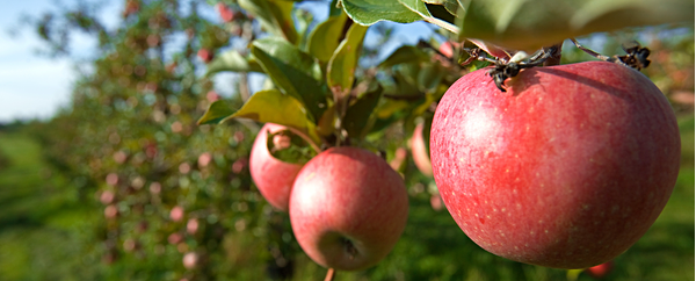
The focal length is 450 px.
From this photo, how wide is the large red apple @ [556, 161]?
a. 5.1 cm
b. 8.2 cm
c. 3.2 cm
d. 13.2 cm
b.

Which is the more faraway one, the green leaf @ [277, 112] or the large red apple @ [556, 161]?
a. the large red apple
b. the green leaf
b.

